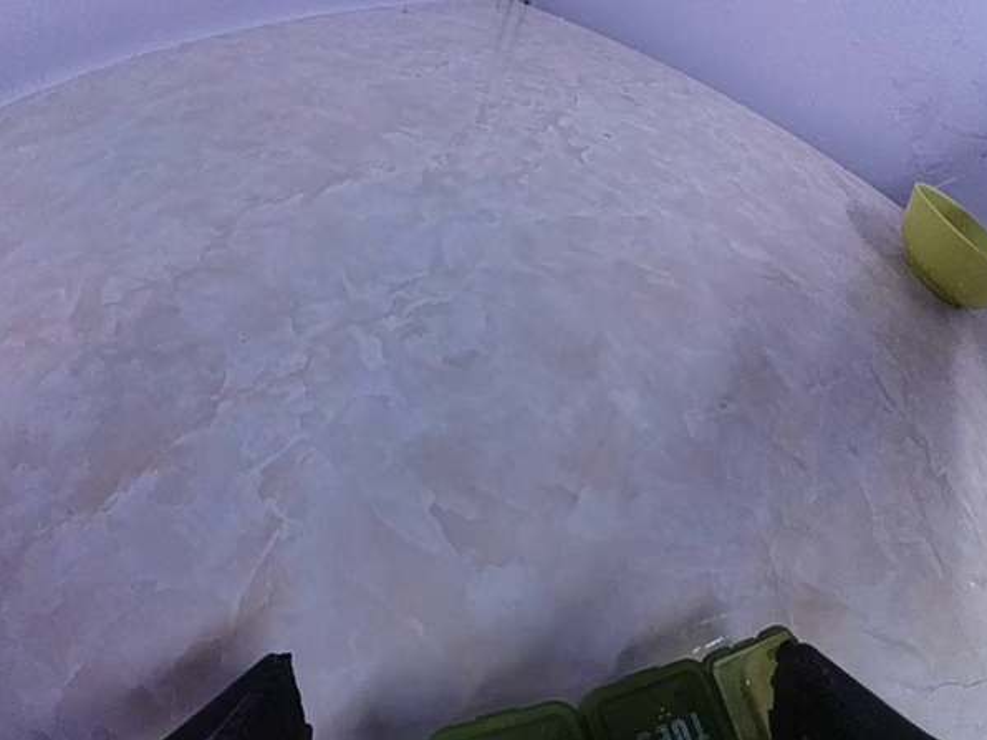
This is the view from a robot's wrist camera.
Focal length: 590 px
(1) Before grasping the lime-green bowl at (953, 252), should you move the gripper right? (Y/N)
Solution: Y
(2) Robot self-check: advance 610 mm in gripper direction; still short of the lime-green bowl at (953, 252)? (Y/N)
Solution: N
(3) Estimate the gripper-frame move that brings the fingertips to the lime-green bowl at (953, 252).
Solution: right by 284 mm; up by 37 mm; forward by 262 mm
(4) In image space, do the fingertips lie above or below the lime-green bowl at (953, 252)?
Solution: below
